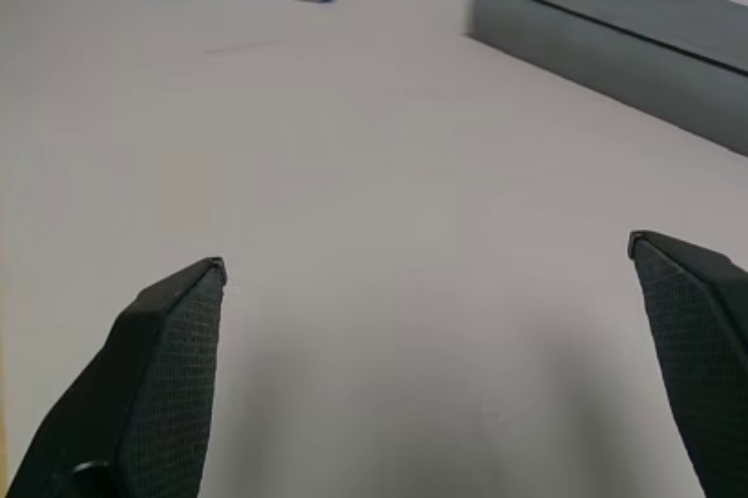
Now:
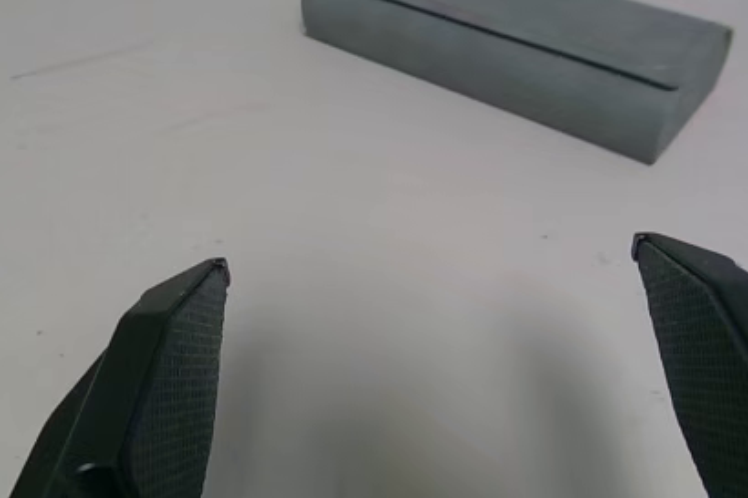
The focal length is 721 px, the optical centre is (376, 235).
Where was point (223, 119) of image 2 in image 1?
[390, 104]
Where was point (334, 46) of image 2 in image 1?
[496, 48]
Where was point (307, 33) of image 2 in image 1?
[472, 36]
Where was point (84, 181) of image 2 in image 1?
[265, 145]
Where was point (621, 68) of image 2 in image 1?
out of view
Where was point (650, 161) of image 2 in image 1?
out of view
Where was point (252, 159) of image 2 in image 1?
[415, 140]
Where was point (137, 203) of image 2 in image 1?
[310, 168]
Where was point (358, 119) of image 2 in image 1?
[515, 114]
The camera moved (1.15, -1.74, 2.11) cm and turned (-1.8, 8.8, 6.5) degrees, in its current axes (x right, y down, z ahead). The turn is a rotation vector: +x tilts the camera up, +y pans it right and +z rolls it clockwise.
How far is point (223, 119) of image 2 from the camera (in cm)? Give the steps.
Same point in image 1: (390, 104)
Lens distortion: small
Corrected for the turn = (390, 104) rotated by (1.8, -8.8, -6.5) degrees = (262, 85)
Shift in x = 262 - 223 = 39 px
Pixels from centre = 262 - 376 = -114 px
Depth = (focal length * move right - pixels from centre * move ahead) / shift = (721 * 1.15 - (-114) * 2.11) / 39 = (829.15 - (-240.54)) / 39 = 1069.69 / 39 = 27.4 cm
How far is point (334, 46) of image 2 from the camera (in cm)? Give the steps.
Same point in image 1: (496, 48)
Lens distortion: small
Corrected for the turn = (496, 48) rotated by (1.8, -8.8, -6.5) degrees = (362, 20)
Shift in x = 362 - 334 = 28 px
Pixels from centre = 362 - 376 = -14 px
Depth = (focal length * move right - pixels from centre * move ahead) / shift = (721 * 1.15 - (-14) * 2.11) / 28 = (829.15 - (-29.54)) / 28 = 858.69 / 28 = 30.7 cm
